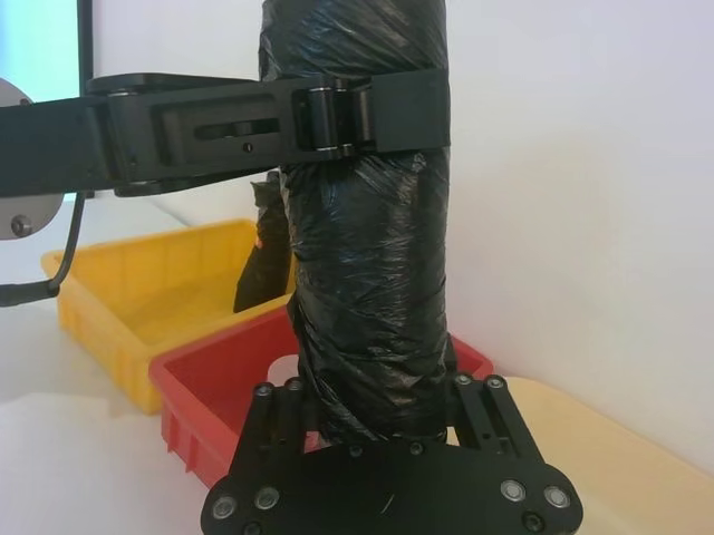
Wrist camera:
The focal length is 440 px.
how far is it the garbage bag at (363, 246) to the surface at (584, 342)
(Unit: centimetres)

31.7 centimeters

